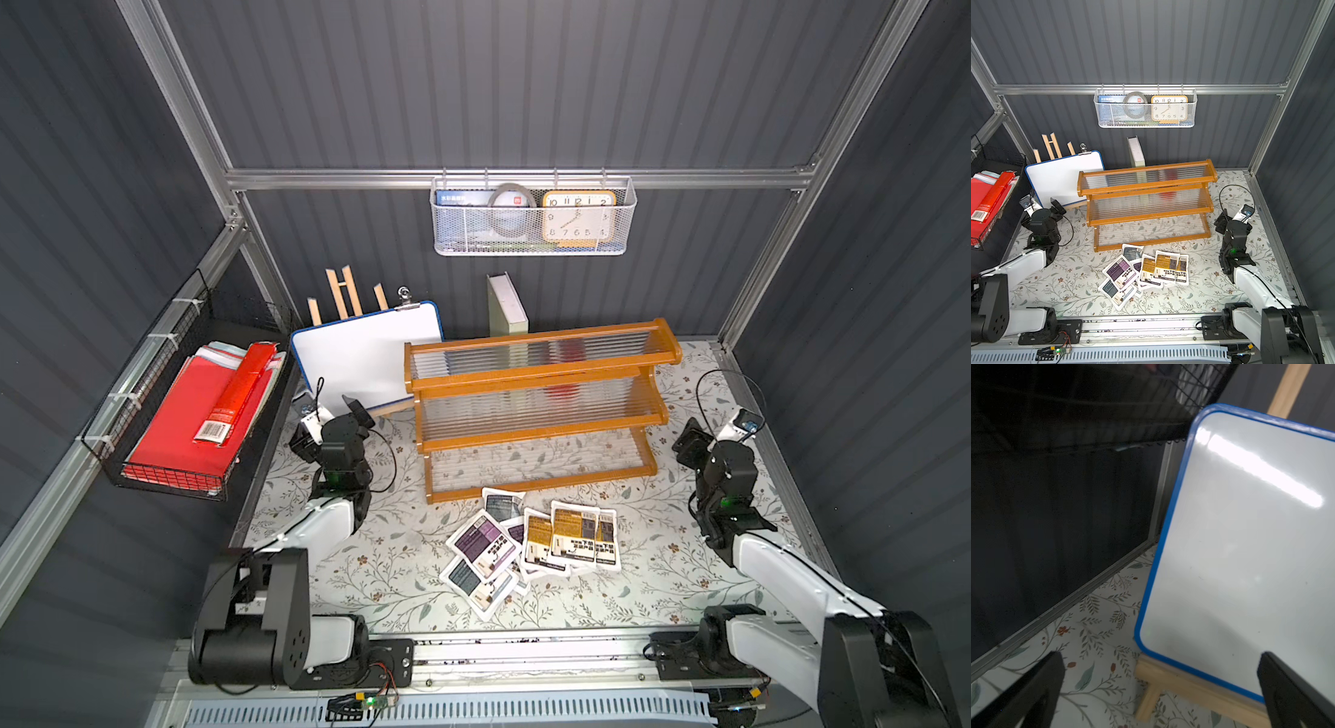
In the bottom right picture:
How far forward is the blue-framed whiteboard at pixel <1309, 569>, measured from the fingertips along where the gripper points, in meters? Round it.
0.07 m
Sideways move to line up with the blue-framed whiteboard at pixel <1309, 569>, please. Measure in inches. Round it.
right 5 in
